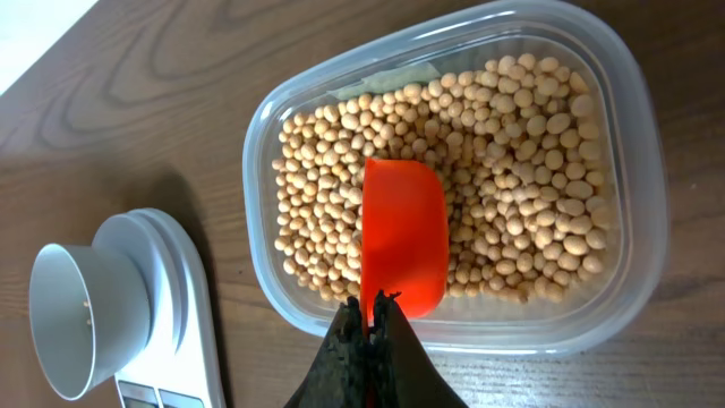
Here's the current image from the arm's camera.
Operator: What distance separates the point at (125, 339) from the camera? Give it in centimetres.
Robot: 27.1 centimetres
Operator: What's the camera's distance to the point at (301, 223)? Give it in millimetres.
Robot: 181 millimetres
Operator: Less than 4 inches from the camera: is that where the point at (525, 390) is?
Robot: no
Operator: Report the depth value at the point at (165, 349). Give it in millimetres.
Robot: 293 millimetres
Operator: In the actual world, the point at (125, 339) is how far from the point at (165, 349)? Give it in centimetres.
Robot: 3.3 centimetres
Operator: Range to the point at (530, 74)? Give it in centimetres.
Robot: 13.3 centimetres
